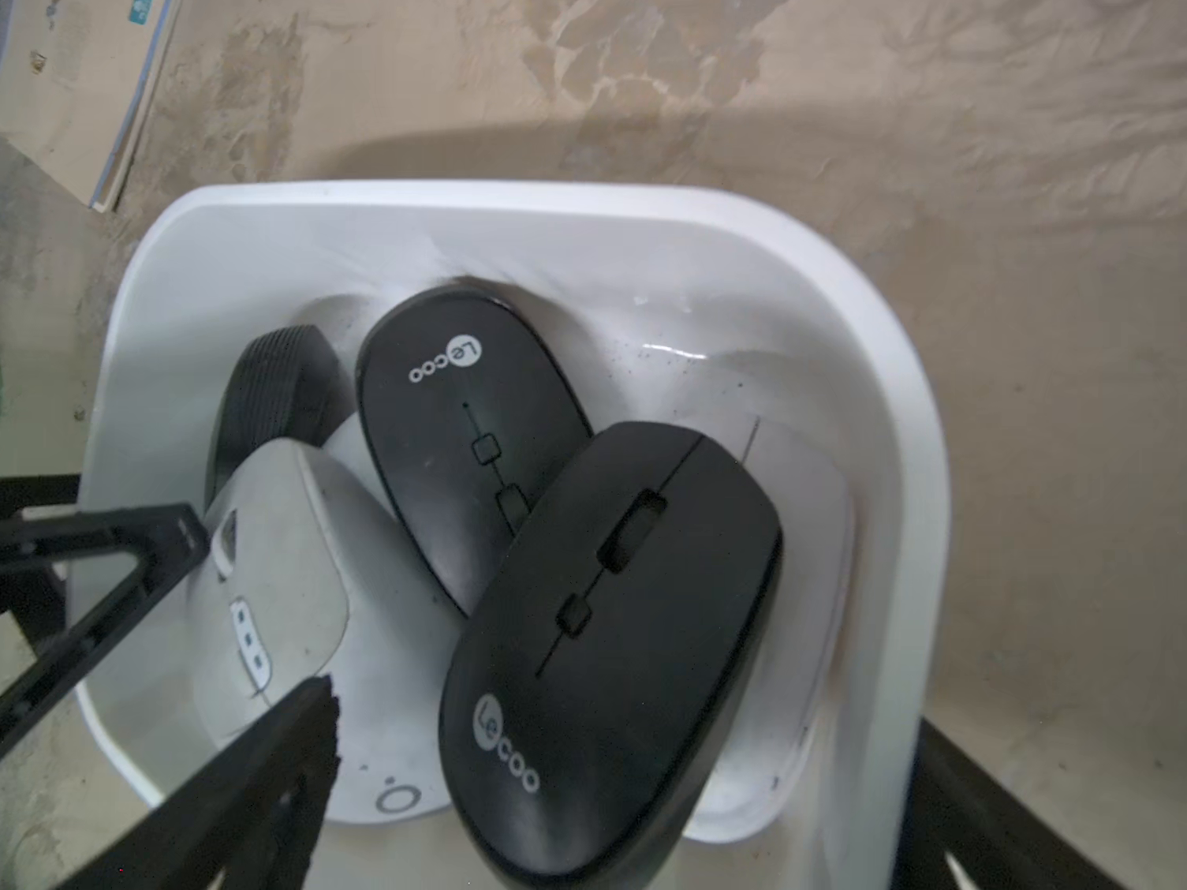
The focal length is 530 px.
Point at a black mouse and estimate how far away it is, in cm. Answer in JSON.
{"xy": [474, 424], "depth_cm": 14.7}
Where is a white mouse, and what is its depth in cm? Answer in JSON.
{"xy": [316, 592], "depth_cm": 13.4}
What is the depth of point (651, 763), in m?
0.084
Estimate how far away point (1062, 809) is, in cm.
11.7
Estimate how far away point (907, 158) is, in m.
0.141
